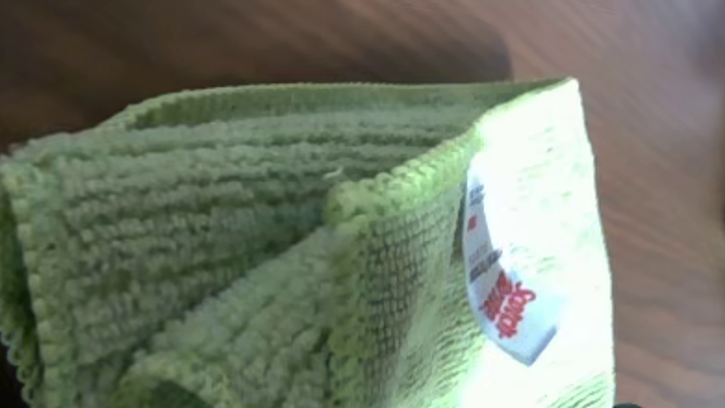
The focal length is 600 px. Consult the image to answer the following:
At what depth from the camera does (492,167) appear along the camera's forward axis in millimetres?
117

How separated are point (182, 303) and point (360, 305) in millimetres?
24

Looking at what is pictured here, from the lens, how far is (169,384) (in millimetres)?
71

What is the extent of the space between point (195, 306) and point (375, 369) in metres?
0.026

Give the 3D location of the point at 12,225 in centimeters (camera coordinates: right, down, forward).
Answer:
(-4.1, 0.2, 6.7)

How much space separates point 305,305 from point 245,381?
0.013m

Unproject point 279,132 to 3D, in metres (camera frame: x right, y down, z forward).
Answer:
(-0.013, -0.011, 0.095)

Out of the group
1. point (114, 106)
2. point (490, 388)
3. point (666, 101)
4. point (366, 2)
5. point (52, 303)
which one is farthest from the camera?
point (666, 101)

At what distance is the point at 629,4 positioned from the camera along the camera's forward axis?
11.22 inches

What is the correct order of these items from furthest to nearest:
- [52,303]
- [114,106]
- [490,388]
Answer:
[490,388] → [114,106] → [52,303]

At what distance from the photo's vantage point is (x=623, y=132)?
27.7 cm

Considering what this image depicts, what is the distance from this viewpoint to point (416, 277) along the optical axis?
3.53 inches

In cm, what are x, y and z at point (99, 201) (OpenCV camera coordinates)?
(-3.2, 0.0, 7.1)

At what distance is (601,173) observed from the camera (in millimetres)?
257

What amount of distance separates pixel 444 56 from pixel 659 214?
189 millimetres

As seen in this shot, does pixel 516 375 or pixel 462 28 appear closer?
pixel 516 375

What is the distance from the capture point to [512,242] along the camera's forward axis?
4.97 inches

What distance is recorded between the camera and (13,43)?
0.300 ft

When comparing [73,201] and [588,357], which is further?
[588,357]

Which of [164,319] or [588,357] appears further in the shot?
[588,357]

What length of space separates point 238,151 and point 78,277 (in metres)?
0.029

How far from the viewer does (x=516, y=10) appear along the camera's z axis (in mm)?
207

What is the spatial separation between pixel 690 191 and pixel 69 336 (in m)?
0.357
